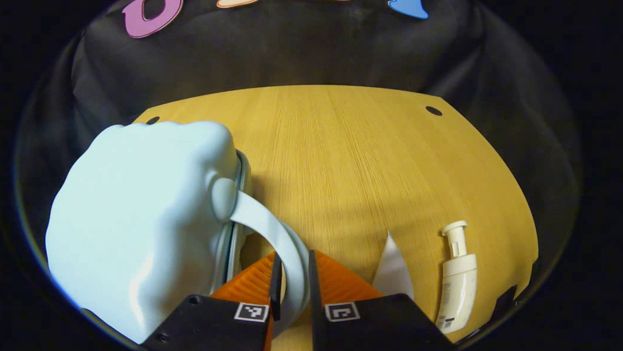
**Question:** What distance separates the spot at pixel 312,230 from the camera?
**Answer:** Maybe 19.2 cm.

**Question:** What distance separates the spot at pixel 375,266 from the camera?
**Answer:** Maybe 16.5 cm.

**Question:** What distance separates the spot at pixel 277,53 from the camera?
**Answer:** Maybe 34.6 cm.

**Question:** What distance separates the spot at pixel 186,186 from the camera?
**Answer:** Maybe 9.8 cm.

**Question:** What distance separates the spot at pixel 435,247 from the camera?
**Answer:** Maybe 17.1 cm.

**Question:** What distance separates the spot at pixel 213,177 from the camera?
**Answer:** Maybe 11.7 cm.

